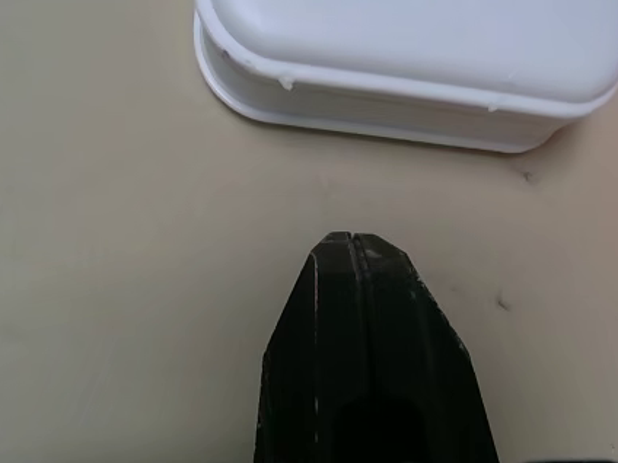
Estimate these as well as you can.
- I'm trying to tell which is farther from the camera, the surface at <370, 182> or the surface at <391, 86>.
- The surface at <370, 182>
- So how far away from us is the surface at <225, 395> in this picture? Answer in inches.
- Roughly 4.3in
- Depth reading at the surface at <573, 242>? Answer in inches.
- Roughly 5.1in
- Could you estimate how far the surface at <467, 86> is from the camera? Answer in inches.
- Roughly 4.1in
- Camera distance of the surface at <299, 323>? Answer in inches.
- Roughly 3.5in
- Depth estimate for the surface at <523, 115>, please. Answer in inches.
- Roughly 4.3in
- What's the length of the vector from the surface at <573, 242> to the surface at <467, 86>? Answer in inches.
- Roughly 2.0in
